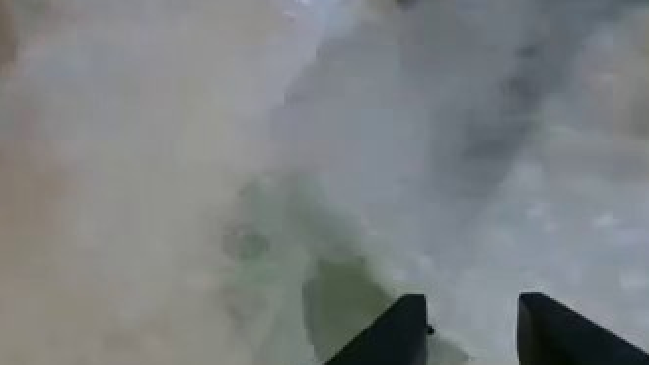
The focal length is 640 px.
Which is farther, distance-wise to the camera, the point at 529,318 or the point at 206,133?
the point at 206,133

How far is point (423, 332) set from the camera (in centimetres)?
9.1

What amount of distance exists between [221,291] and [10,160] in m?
0.127

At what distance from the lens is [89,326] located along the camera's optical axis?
0.299 metres

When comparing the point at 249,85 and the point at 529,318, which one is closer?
the point at 529,318

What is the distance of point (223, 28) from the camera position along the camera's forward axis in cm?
35.1

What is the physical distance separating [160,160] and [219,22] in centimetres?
8.1

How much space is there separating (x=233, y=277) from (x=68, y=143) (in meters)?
0.112

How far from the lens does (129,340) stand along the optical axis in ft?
0.971

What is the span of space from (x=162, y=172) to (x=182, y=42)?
2.87 inches

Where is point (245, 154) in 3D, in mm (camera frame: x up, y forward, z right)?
(13, 328, -38)

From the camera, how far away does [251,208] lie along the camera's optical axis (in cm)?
31.7

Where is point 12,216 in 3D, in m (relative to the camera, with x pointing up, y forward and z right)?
(-0.017, 0.323, -0.148)

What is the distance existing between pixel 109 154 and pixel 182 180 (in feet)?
0.132

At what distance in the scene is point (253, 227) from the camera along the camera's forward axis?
314 millimetres

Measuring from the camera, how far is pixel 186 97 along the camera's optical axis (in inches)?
13.56

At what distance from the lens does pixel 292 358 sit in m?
0.289

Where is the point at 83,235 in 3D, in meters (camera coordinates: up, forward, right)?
(-0.026, 0.318, -0.113)

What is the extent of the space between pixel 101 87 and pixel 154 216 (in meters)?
0.079

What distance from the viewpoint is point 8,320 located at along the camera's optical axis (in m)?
0.302
